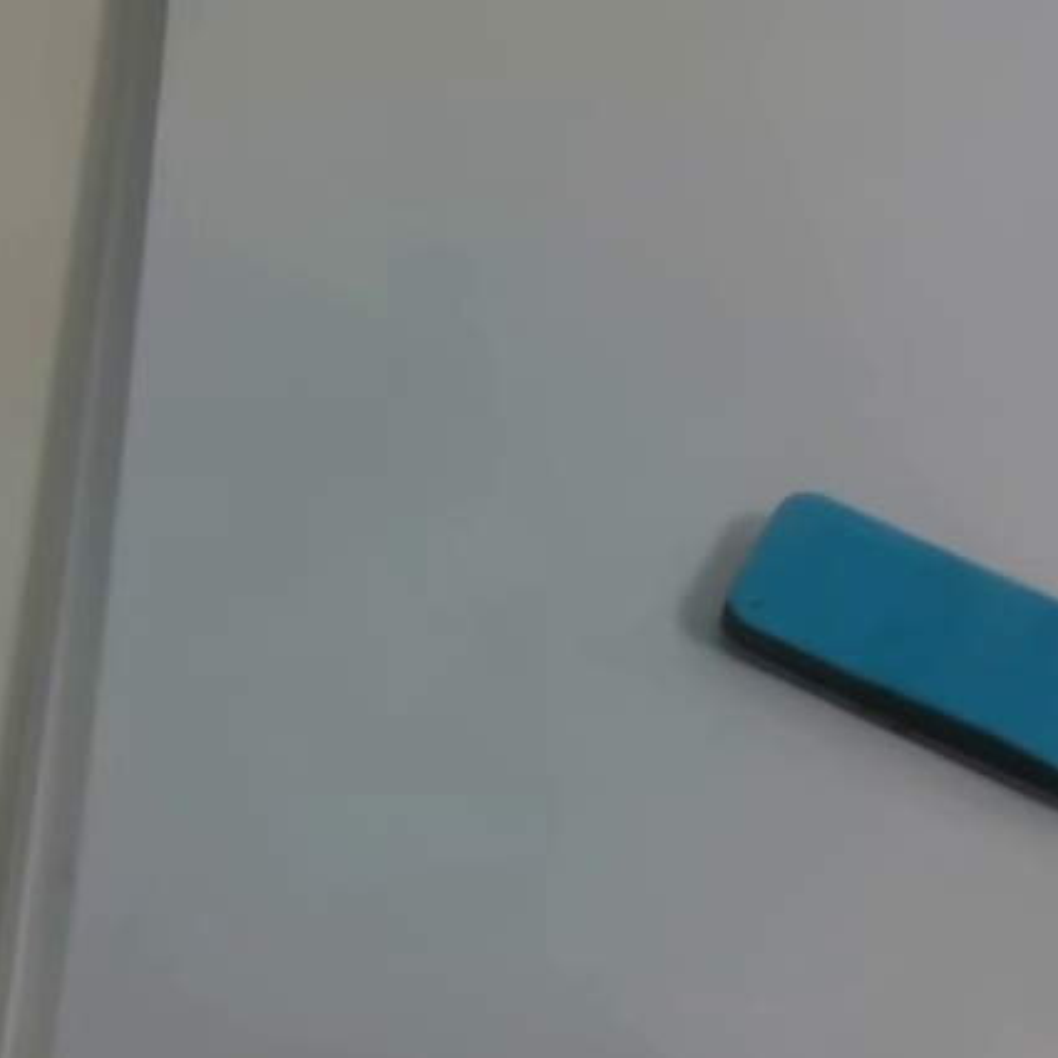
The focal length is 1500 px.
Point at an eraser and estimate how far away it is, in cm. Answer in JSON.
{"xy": [949, 651], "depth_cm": 40.1}
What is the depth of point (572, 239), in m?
0.507
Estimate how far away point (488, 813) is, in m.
0.410
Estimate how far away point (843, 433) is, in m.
0.475
